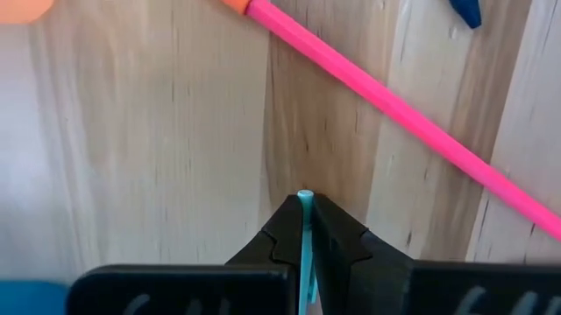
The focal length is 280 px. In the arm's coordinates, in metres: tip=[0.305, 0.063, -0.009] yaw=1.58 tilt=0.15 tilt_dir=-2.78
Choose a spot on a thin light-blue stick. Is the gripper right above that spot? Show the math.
Thin light-blue stick: at (305, 203)
Spot straight below the gripper: (308, 205)
Offset right in the picture ~ -0.002 m
Offset up in the picture ~ 0.006 m
Picture right, in the arm's axes = (cos(yaw), sin(yaw)) = (cos(1.58), sin(1.58)) = (-0.009, 1.000)
Picture up, in the arm's axes = (-sin(yaw), cos(yaw)) = (-1.000, -0.009)
Move = offset right * picture right + offset up * picture up = -0.002 * (-0.009, 1.000) + 0.006 * (-1.000, -0.009) = (-0.006, -0.002) m
New position = tip + move = (0.305, 0.063) + (-0.006, -0.002) = (0.299, 0.061) m
Distance to move = sqrt((-0.006)**2 + (-0.002)**2) = 0.006 m
Lined up (within 0.02 m)? 0.006 < 0.02, so yes
